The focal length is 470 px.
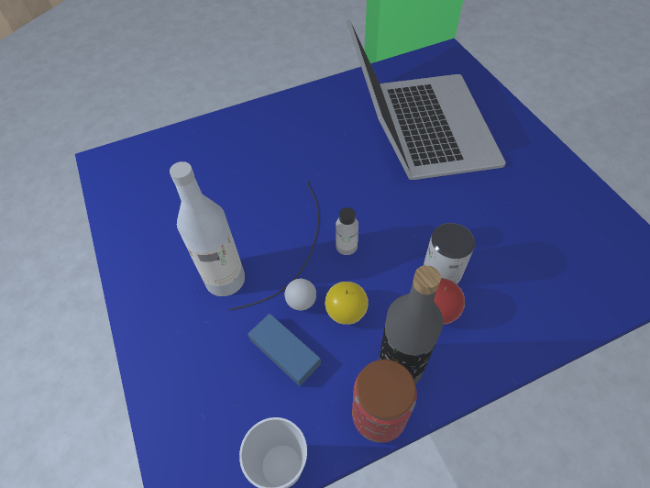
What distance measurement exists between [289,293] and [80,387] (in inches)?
47.58

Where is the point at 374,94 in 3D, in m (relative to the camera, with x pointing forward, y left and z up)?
(0.895, -0.094, 0.283)

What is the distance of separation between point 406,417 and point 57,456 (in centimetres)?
138.7

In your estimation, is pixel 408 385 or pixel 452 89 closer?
pixel 408 385

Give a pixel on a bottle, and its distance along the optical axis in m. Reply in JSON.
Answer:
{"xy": [206, 235], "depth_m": 0.724}

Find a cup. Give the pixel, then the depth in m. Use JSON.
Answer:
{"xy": [273, 454], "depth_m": 0.720}

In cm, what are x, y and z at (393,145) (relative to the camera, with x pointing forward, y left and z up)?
(92.7, -13.5, 19.4)

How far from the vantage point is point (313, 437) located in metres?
0.74

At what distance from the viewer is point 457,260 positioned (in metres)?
0.79

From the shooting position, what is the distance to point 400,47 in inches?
99.64

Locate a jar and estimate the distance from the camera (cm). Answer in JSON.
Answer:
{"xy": [383, 400], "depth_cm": 62.6}

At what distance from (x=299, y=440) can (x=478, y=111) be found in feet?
2.79

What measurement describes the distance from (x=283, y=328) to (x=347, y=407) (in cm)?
16.7

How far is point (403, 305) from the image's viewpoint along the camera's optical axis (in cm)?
60.6

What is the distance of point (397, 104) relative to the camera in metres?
1.15

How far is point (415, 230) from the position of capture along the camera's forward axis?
950 millimetres

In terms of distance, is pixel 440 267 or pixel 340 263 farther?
pixel 340 263

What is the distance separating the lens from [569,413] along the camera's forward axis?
60.90 inches

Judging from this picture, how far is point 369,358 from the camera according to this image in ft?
2.64

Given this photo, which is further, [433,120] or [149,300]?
[433,120]
